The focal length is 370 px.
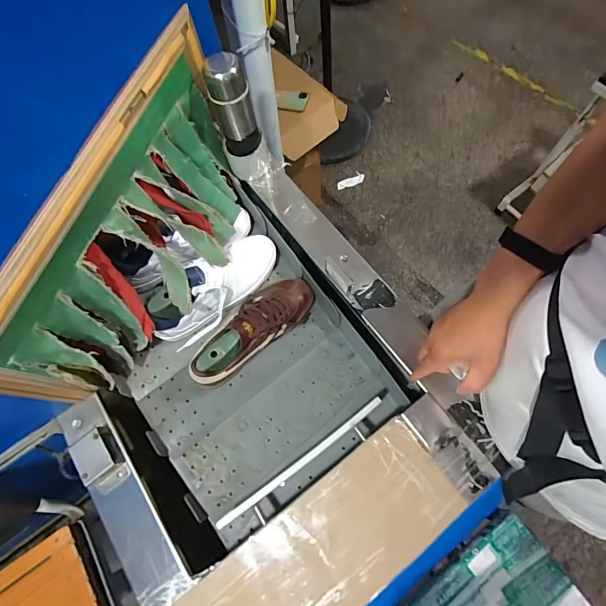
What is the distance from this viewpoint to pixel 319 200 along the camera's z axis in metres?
1.654

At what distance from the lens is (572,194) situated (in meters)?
0.418

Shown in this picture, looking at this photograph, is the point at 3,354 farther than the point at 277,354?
No

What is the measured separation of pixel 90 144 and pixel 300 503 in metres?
0.579

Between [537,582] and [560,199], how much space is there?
1.893 ft

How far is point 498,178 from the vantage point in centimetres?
160.8

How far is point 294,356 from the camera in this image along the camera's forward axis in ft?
2.337

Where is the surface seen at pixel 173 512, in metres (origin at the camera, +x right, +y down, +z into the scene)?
(-0.247, 0.399, 0.722)

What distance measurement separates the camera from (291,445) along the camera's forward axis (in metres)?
0.665

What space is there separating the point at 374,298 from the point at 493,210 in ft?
3.974

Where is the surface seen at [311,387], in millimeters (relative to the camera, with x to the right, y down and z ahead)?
(16, 159, 698)

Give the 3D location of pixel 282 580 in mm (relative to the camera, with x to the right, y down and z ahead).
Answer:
(-28, 397, 541)

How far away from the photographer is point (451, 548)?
0.610 meters

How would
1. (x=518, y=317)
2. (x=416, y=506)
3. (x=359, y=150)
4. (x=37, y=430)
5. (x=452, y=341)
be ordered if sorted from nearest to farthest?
(x=518, y=317) < (x=452, y=341) < (x=416, y=506) < (x=37, y=430) < (x=359, y=150)

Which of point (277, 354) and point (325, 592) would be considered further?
point (277, 354)

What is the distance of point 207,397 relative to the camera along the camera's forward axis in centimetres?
68.1

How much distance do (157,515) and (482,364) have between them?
20.83 inches

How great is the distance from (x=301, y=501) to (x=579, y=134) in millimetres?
1587

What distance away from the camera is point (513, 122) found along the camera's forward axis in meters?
1.735

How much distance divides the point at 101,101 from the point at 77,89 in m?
0.043

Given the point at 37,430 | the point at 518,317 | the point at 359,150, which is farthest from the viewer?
the point at 359,150

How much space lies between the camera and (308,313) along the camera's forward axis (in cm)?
72.3
